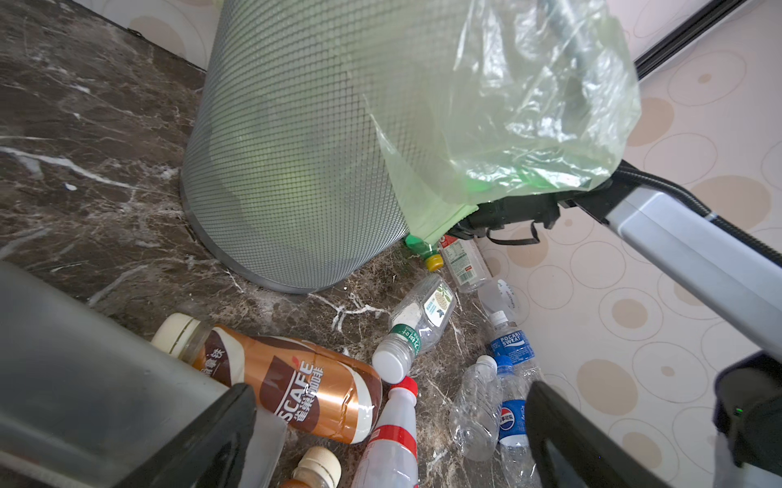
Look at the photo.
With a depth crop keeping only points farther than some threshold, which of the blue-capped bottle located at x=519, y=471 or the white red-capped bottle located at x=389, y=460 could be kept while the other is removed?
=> the blue-capped bottle
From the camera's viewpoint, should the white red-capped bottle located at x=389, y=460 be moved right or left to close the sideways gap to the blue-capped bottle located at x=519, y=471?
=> right
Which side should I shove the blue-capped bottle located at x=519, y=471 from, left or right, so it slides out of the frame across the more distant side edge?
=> right
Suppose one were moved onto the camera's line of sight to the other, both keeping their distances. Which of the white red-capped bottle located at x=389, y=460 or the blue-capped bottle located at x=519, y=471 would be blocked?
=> the blue-capped bottle
